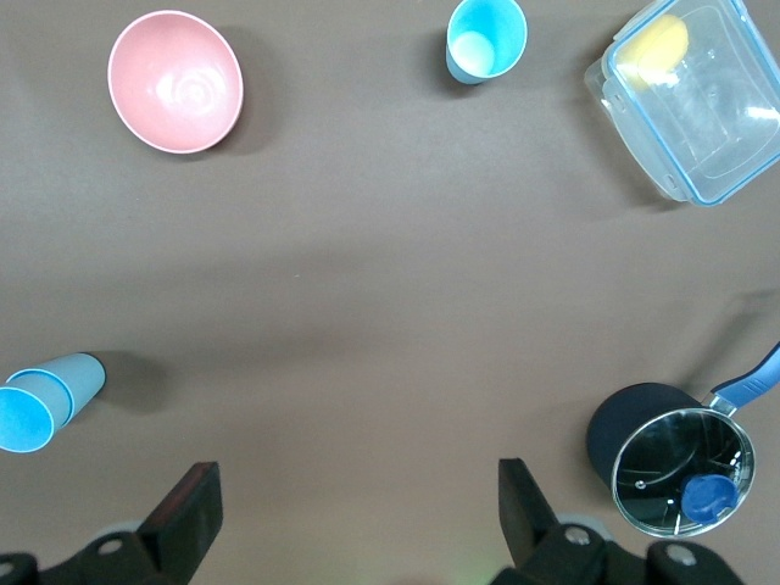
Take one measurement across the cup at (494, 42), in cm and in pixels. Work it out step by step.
Real size: about 8.3 cm
Endpoints: (447, 42), (525, 42)
Size in pixels = 525 - 447 = 78 px
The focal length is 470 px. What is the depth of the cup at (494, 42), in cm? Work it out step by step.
Depth = focal length * real size / size in pixels = 470 * 8.3 / 78 = 50.0 cm
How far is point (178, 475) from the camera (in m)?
0.64
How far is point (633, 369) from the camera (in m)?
0.61
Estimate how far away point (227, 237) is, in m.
0.56
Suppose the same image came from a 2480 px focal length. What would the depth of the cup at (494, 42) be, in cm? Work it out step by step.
Depth = focal length * real size / size in pixels = 2480 * 8.3 / 78 = 263.9 cm
